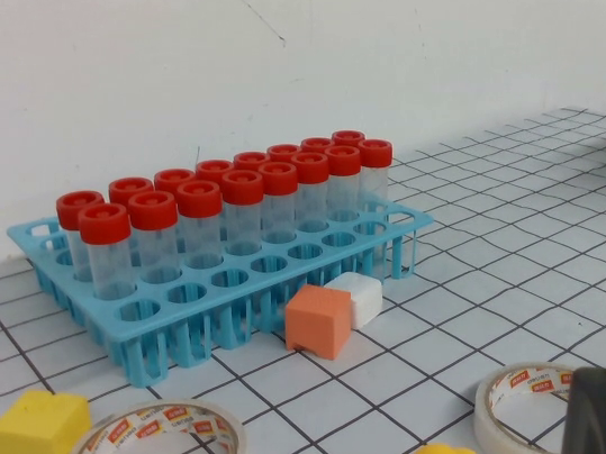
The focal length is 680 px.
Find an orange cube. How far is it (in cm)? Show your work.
Location: (318, 315)
Edges: (285, 316), (349, 327)
Size in pixels = √((349 − 285)² + (327 − 316)²) = 65 px
Actual size ≈ 4.8 cm
Depth = focal length × actual size ÷ size in pixels = 680 × 4.8 ÷ 65 = 50.2 cm
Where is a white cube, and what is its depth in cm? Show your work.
Location: (365, 289)
Edges: (346, 273), (374, 317)
Size in pixels = √((374 − 346)² + (317 − 273)²) = 52 px
Actual size ≈ 4.0 cm
Depth = focal length × actual size ÷ size in pixels = 680 × 4.0 ÷ 52 = 52.3 cm
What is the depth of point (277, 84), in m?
0.742
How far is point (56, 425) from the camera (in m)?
0.356
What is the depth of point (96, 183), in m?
0.650
